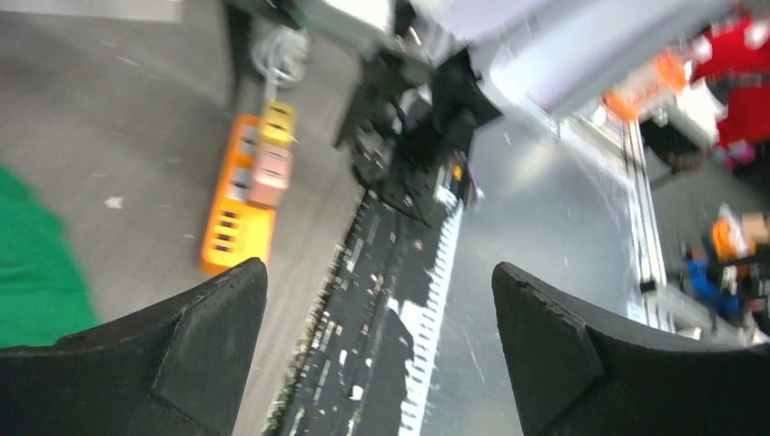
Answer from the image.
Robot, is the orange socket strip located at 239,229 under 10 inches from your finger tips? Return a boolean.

true

